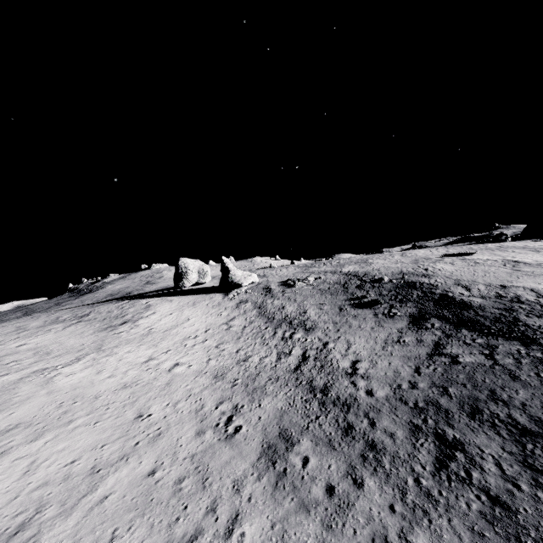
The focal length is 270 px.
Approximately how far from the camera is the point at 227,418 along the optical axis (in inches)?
614

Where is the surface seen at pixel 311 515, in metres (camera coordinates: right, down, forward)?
(1.30, 7.84, 8.73)

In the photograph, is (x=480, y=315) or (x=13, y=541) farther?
(x=480, y=315)

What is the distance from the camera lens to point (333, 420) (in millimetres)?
14117

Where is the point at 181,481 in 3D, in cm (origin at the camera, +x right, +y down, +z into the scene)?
(-361, 848, 1096)

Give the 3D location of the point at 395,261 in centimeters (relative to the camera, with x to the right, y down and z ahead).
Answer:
(2363, -186, 5162)

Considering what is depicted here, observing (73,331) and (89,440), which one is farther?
(73,331)

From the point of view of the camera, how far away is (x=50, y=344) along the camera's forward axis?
28.4m

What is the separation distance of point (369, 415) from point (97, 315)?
131 ft

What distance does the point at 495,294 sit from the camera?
27.6m

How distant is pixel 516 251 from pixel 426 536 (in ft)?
201

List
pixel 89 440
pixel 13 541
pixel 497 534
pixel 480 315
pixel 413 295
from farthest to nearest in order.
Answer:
pixel 413 295 > pixel 480 315 > pixel 89 440 > pixel 13 541 > pixel 497 534

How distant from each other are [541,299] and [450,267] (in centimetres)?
1577

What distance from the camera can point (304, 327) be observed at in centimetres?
3005

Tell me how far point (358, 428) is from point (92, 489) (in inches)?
457

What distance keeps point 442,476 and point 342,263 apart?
5200 centimetres

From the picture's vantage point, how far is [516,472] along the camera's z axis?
29.8 feet

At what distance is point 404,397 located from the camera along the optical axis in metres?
15.1

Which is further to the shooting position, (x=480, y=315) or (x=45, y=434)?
(x=480, y=315)

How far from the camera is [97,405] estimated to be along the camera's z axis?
1766 cm

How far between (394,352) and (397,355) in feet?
1.70

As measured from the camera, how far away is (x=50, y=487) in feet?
36.1

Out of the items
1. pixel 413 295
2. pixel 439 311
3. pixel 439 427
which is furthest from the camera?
pixel 413 295
